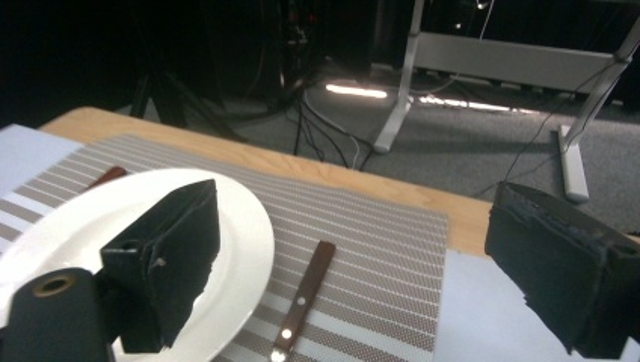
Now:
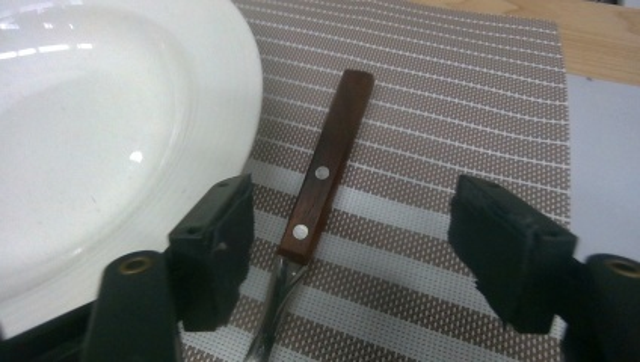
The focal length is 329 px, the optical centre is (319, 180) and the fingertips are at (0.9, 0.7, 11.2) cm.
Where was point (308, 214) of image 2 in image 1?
[291, 324]
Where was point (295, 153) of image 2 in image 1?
[288, 288]
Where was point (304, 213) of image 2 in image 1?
[289, 323]
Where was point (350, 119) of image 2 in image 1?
[320, 269]
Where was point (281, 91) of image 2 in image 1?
[283, 250]
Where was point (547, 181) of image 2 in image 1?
[426, 313]
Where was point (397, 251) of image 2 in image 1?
[339, 349]
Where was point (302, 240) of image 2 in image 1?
[287, 339]
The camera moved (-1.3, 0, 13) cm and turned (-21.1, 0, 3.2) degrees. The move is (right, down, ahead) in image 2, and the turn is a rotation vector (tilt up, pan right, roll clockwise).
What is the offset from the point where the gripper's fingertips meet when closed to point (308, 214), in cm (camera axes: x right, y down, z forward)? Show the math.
Match in image 1: (291, 324)
Lens distortion: small, but the shift is too small to rely on once the turn is undone
Estimated depth ≈ 13.0 cm
Right of the camera = (x - centre x) * depth / focal length = (308 - 319) * 13.0 / 329 = -0.4 cm
Down from the camera = (y - centre y) * depth / focal length = (214 - 180) * 13.0 / 329 = 1.3 cm
From the fingertips = (right, down, depth) - fingertips = (-0.4, 1.3, 13.0) - (0.9, 0.7, 11.2) = (-1.3, 0.6, 1.8) cm
Would the fingertips close on that exact spot? maybe
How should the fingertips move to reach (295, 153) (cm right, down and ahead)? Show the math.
Match in image 1: (288, 288)
Lens distortion: small
With the camera's turn undone = (288, 288) rotated by (21.1, 0, -3.2) degrees = (292, 165)
Parallax in y = 165 - 153 = 12 px
Pixels from centre = 165 - 180 = -15 px
Depth = (focal length * move down - pixels from centre * move ahead) / parallax = (329 * 0 - (-15) * 13) / 12 = (0 - (-195)) / 12 = 195 / 12 = 16.2 cm
Right of the camera = (x - centre x) * depth / focal length = (295 - 319) * 16.2 / 329 = -1.2 cm
Down from the camera = (y - centre y) * depth / focal length = (153 - 180) * 16.2 / 329 = -1.3 cm
From the fingertips = (right, down, depth) - fingertips = (-1.2, -1.3, 16.2) - (0.9, 0.7, 11.2) = (-2.1, -2.0, 5.0) cm
Would the fingertips close on that exact spot? no
